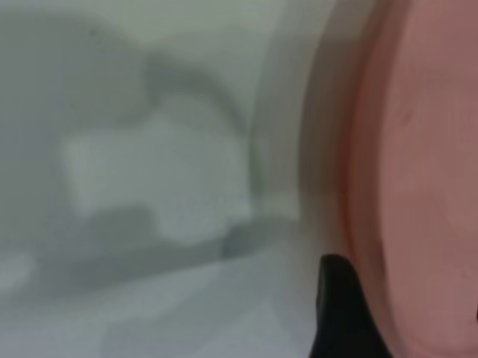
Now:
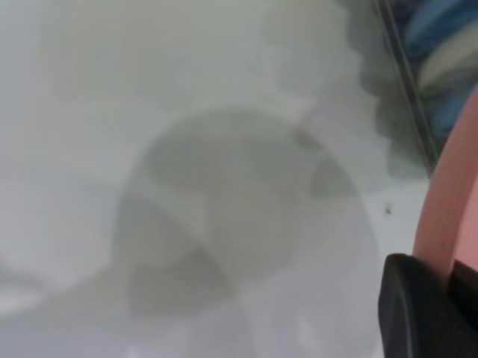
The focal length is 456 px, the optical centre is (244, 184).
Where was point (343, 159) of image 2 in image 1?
out of view
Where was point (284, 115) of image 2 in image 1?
out of view
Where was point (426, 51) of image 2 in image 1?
out of view
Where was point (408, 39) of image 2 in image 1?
out of view
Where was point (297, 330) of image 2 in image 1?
out of view
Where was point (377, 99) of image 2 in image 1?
out of view
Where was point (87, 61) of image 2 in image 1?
out of view
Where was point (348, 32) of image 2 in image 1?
out of view
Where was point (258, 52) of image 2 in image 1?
out of view
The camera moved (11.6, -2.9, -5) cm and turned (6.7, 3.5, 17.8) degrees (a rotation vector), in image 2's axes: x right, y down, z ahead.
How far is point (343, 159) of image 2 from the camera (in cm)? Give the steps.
Match in image 1: out of view, so can't triangulate
Depth ~ 34.1 cm
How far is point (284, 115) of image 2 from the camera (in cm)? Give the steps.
Match in image 1: out of view, so can't triangulate
Depth ~ 31.4 cm
